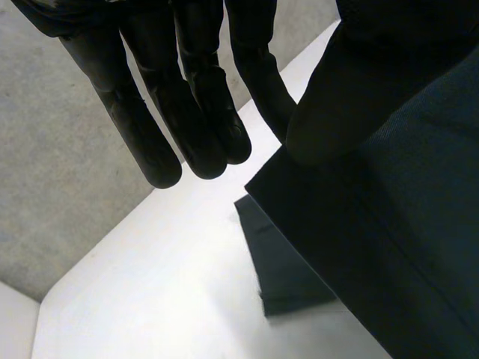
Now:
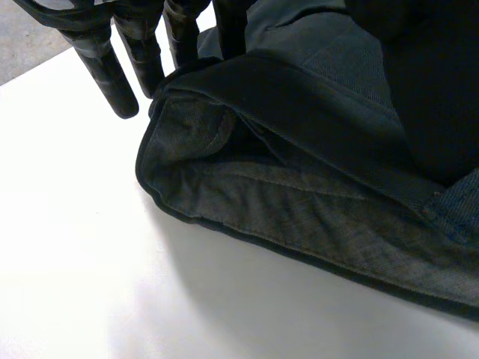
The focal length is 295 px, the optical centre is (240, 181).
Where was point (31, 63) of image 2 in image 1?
[148, 190]
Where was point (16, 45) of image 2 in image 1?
[139, 181]
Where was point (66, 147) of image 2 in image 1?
[236, 252]
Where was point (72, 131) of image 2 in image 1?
[234, 241]
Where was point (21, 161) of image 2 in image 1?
[209, 266]
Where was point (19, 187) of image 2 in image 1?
[219, 282]
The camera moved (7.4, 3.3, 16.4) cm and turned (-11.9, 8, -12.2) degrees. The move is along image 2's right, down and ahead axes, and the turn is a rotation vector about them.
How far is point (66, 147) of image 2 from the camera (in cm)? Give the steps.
In image 1: (236, 252)
Lens distortion: small
With the camera's turn undone = (236, 252) rotated by (11.9, -8, 12.2) degrees = (187, 184)
Shift in x = 187 - 66 = 121 px
Pixels from centre = 187 - 240 = -53 px
Depth = (focal length * move right - pixels from centre * move ahead) / shift = (295 * 7.4 - (-53) * 16.4) / 121 = (2183 - (-869.2)) / 121 = 3052.2 / 121 = 25.2 cm
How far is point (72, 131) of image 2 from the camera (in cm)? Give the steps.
In image 1: (234, 241)
Lens distortion: small
With the camera's turn undone = (234, 241) rotated by (11.9, -8, 12.2) degrees = (187, 173)
Shift in x = 187 - 72 = 115 px
Pixels from centre = 187 - 240 = -53 px
Depth = (focal length * move right - pixels from centre * move ahead) / shift = (295 * 7.4 - (-53) * 16.4) / 115 = (2183 - (-869.2)) / 115 = 3052.2 / 115 = 26.5 cm
